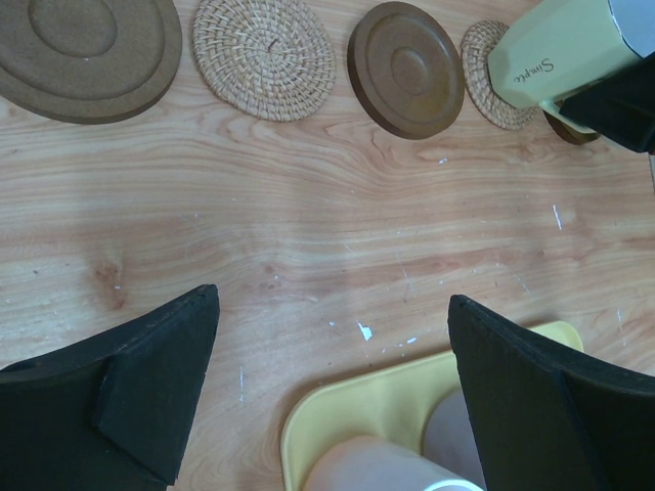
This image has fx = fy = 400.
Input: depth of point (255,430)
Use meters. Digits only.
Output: 0.246
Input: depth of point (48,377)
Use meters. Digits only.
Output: 0.063
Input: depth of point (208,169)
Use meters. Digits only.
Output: 0.247
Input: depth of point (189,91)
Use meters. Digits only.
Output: 0.246
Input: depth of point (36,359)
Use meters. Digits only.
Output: 0.080
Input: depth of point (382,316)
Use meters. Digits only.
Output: 0.296
